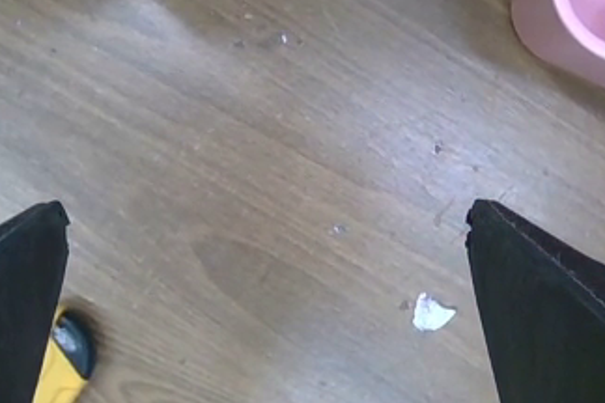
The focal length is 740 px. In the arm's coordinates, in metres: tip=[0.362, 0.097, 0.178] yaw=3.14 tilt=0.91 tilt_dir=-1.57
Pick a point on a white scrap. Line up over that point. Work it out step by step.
White scrap: at (432, 316)
Where the gripper would land: (284, 183)
Error right in the image ≈ 0.062 m
Error up in the image ≈ -0.056 m
Image right, in the arm's axes = (cos(yaw), sin(yaw)) = (cos(3.14), sin(3.14)) = (-1.000, 0.002)
Image up, in the arm's axes = (-sin(yaw), cos(yaw)) = (-0.002, -1.000)
Move = error right × image right + error up × image up = 0.062 × (-1.000, 0.002) + (-0.056) × (-0.002, -1.000) = (-0.062, 0.056) m
Goal = tip + move = (0.362, 0.097) + (-0.062, 0.056) = (0.300, 0.153) m
Distance to move = √((-0.062)² + 0.056²) = 0.084 m
Lined up already (within 0.02 m)? 0.084 ≥ 0.02, so no
